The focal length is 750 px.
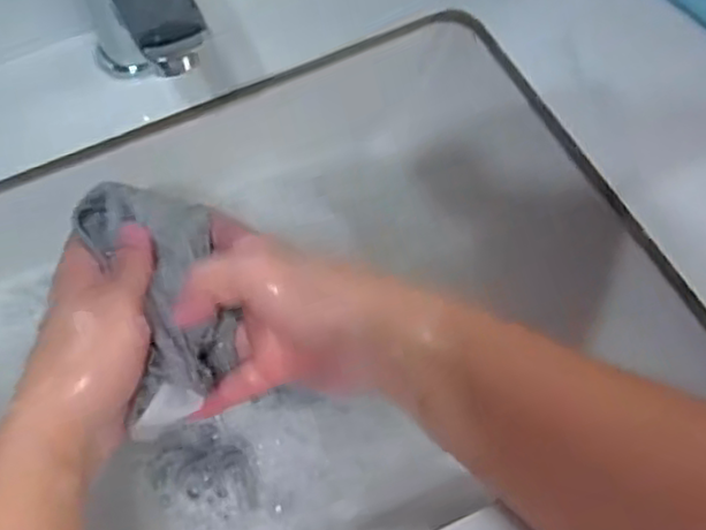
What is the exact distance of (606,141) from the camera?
48.8cm

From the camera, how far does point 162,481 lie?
451 mm

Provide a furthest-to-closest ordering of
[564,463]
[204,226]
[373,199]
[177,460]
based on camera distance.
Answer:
[373,199] > [177,460] > [204,226] > [564,463]

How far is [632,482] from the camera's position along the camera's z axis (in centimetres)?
30.9

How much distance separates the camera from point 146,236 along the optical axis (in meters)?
0.394

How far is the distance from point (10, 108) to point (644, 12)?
0.418m

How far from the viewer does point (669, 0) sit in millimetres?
536

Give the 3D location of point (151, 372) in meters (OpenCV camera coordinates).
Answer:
(-0.104, 0.056, 0.374)

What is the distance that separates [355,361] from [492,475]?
0.082 m

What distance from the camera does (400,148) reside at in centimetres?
57.8

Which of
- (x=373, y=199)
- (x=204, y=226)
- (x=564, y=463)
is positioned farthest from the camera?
(x=373, y=199)

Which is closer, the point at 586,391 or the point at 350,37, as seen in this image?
the point at 586,391

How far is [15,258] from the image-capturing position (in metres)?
0.510

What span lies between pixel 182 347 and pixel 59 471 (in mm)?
90

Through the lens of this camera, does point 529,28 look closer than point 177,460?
No

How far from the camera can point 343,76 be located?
55.3 cm

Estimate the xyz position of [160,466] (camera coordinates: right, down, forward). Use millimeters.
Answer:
(-122, 128, 456)

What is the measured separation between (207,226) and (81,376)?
0.113 meters

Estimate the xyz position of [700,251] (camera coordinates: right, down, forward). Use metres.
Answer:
(0.193, -0.006, 0.448)

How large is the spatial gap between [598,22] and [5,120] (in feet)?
1.292

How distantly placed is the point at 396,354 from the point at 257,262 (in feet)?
0.247

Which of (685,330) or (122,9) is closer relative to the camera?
(122,9)

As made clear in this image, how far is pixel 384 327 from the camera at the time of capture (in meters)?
0.334
